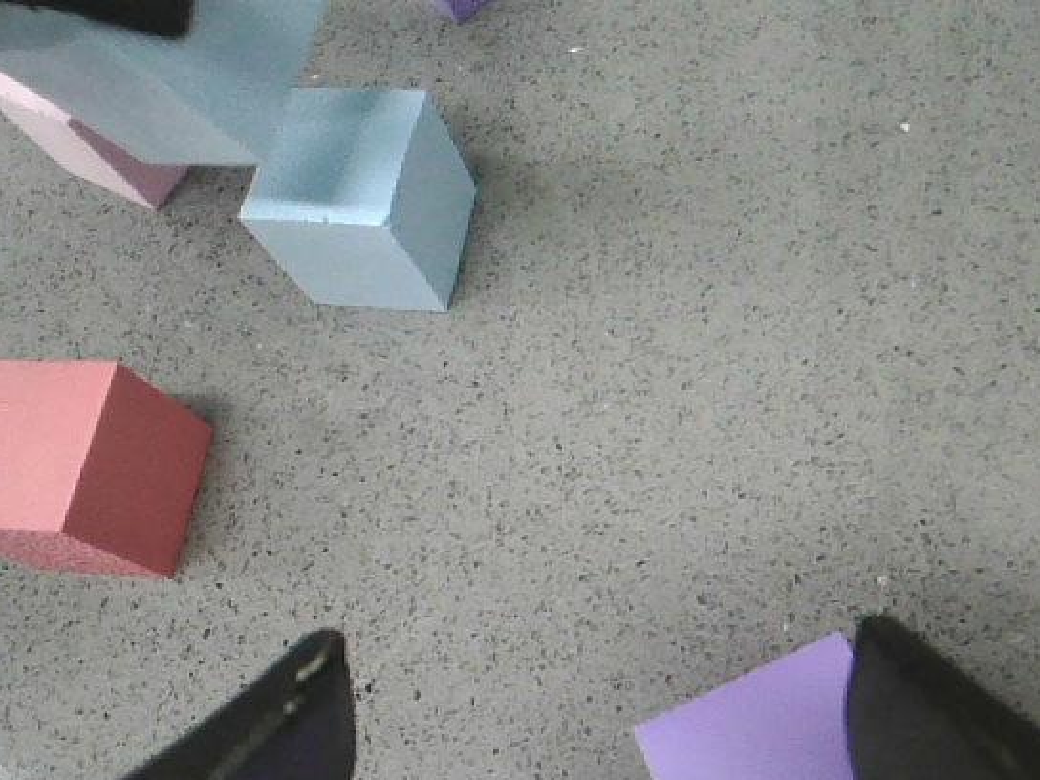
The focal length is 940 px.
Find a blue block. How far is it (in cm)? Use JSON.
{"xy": [364, 192], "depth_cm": 33.2}
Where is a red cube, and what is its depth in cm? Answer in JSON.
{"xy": [96, 454], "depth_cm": 31.9}
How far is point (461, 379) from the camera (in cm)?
37.0
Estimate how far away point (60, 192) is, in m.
0.451
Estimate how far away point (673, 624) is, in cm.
31.8
